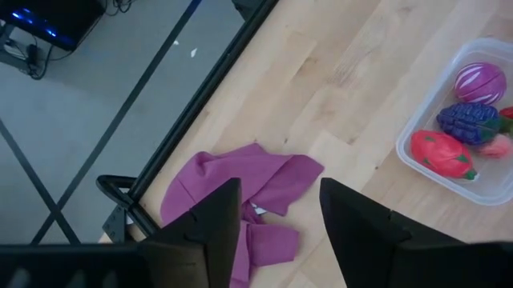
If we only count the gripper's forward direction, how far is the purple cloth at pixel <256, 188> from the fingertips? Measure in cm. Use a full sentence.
The approach-axis offset between the TCP and the purple cloth at pixel <256, 188> is 24.9 centimetres.
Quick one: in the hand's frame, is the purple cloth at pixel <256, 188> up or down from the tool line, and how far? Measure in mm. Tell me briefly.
Move the gripper 137 millimetres down.
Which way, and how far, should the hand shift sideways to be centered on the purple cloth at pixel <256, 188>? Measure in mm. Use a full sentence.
Centering the tool tip on the purple cloth at pixel <256, 188> calls for a sideways translation of 14 millimetres to the left.
